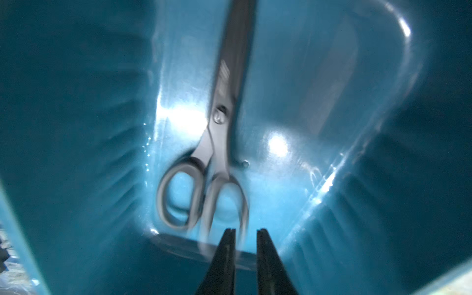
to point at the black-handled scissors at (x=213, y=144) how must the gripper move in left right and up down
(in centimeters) Getting the TCP in line with the black-handled scissors at (x=213, y=144) takes 1.7 cm left and 3.8 cm up.
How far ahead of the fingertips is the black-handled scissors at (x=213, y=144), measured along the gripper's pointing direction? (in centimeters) The approach-axis offset between the TCP and the black-handled scissors at (x=213, y=144) is 3.8 cm.
